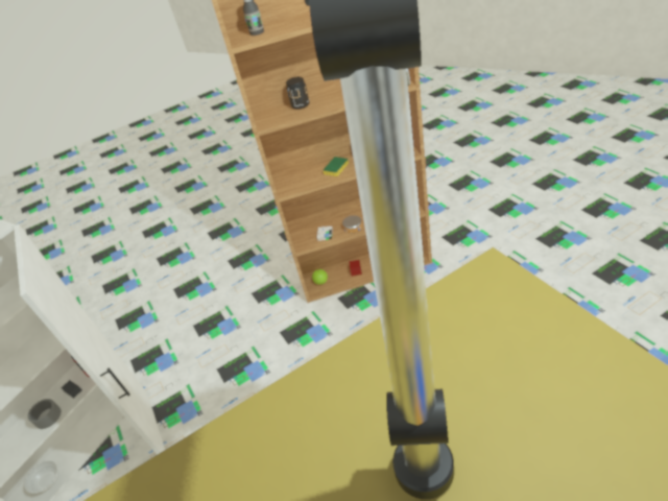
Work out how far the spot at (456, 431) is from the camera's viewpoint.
2.7 ft
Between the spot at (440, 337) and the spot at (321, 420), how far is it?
0.9 ft
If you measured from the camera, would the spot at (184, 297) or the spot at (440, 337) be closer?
the spot at (440, 337)
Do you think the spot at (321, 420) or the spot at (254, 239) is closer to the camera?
the spot at (321, 420)
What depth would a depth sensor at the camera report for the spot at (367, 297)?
7.6 ft
